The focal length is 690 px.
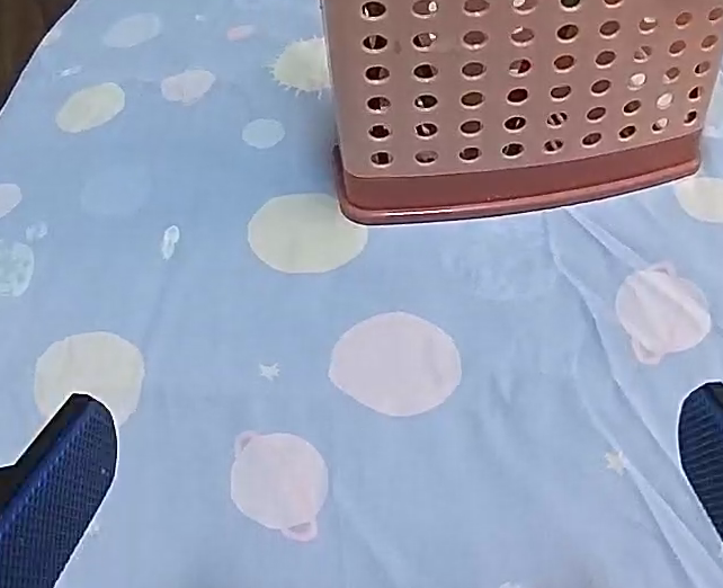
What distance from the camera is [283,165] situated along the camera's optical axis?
0.34 meters

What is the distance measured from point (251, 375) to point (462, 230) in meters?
0.11

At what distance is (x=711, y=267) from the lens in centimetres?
27.7

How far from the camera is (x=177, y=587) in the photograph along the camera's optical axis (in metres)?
0.21

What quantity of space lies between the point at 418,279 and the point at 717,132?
0.19 meters

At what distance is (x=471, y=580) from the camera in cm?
20.6

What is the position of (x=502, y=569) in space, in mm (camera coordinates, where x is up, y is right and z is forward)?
(-89, 44, 207)

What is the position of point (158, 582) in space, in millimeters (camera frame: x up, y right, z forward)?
(-98, -67, 212)

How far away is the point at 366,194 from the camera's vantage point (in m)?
0.30

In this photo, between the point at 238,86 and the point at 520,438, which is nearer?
the point at 520,438

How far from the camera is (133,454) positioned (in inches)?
9.56

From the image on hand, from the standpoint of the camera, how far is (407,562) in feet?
0.70

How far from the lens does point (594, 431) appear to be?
235mm

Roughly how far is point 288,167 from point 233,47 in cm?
12.9

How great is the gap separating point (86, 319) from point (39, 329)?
0.074 feet

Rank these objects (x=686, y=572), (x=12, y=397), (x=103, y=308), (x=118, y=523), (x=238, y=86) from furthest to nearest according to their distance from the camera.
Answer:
1. (x=238, y=86)
2. (x=103, y=308)
3. (x=12, y=397)
4. (x=118, y=523)
5. (x=686, y=572)

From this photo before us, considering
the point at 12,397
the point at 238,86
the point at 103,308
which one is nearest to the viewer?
the point at 12,397

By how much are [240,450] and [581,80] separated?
0.20 m

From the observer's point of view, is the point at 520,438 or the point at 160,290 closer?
the point at 520,438

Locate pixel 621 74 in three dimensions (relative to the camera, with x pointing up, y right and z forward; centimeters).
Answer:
(8.9, 10.9, 26.5)

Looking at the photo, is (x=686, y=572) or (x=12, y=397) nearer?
(x=686, y=572)

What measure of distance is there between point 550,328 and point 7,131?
337 millimetres

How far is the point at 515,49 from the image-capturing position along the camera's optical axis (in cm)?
24.9
